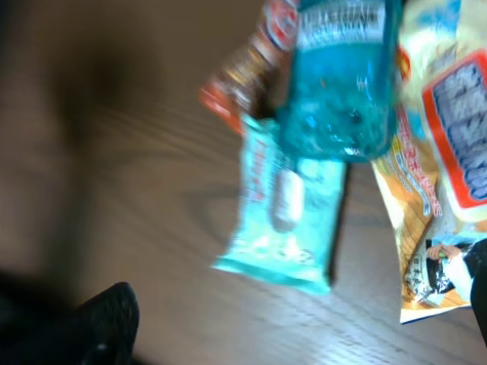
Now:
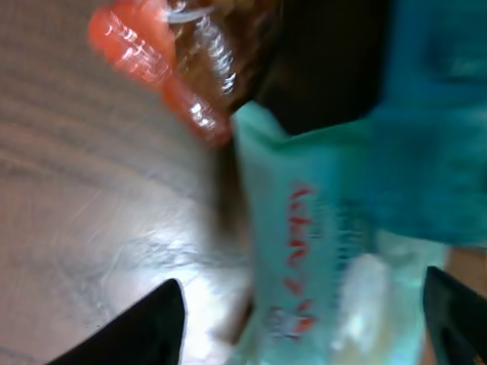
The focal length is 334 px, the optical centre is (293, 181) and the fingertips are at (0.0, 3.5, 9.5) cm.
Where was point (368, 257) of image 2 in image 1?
[290, 172]
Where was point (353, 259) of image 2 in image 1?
[283, 171]
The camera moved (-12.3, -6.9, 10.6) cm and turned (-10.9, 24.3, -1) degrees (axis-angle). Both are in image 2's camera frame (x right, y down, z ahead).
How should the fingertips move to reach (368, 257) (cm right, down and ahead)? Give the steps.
Match in image 1: (290, 172)
Lens distortion: small
Corrected for the turn = (290, 172) rotated by (10.9, -24.3, 1) degrees = (137, 101)
Parallax in x = 137 - 368 = -231 px
Pixels from centre = 137 - 293 = -156 px
Depth = (focal length × move right - pixels from centre × move ahead) / parallax = (334 × (-12.3) - (-156) × 10.6) / (-231) = (-4108.2 - (-1653.6)) / (-231) = -2454.6 / (-231) = 10.6 cm
Right of the camera = (x - centre x) × depth / focal length = (368 - 293) × 10.6 / 334 = 2.4 cm
Down from the camera = (y - centre y) × depth / focal length = (257 - 181) × 10.6 / 334 = 2.4 cm
From the fingertips = (right, down, depth) - fingertips = (2.4, 2.4, 10.6) - (0.0, 3.5, 9.5) = (2.4, -1.1, 1.1) cm
Between the fingers? maybe
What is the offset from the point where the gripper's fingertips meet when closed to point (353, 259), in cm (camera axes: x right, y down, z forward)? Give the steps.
Match in image 1: (283, 171)
Lens distortion: small
Corrected for the turn = (283, 171) rotated by (10.9, -24.3, 1) degrees = (128, 99)
Parallax in x = 128 - 353 = -225 px
Pixels from centre = 128 - 293 = -165 px
Depth = (focal length × move right - pixels from centre × move ahead) / parallax = (334 × (-12.3) - (-165) × 10.6) / (-225) = (-4108.2 - (-1749)) / (-225) = -2359.2 / (-225) = 10.5 cm
Right of the camera = (x - centre x) × depth / focal length = (353 - 293) × 10.5 / 334 = 1.9 cm
Down from the camera = (y - centre y) × depth / focal length = (259 - 181) × 10.5 / 334 = 2.5 cm
From the fingertips = (right, down, depth) - fingertips = (1.9, 2.5, 10.5) - (0.0, 3.5, 9.5) = (1.9, -1.0, 1.0) cm
Between the fingers? maybe
